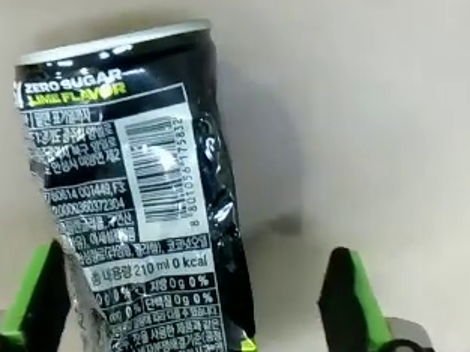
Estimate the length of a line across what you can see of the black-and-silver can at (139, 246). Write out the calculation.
Real size ≈ 4.2 cm
Endpoints: (66, 260), (239, 228)
Apparent size = √((239 − 66)² + (260 − 228)²) = 176 px
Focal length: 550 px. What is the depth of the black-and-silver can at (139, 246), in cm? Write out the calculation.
Depth = focal length × real size / apparent size = 550 × 4.2 / 176 = 13.1 cm
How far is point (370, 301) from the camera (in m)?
0.12
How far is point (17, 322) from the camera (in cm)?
11.5
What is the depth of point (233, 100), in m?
0.16
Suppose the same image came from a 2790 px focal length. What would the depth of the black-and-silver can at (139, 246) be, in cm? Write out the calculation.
Depth = focal length × real size / apparent size = 2790 × 4.2 / 176 = 66.6 cm
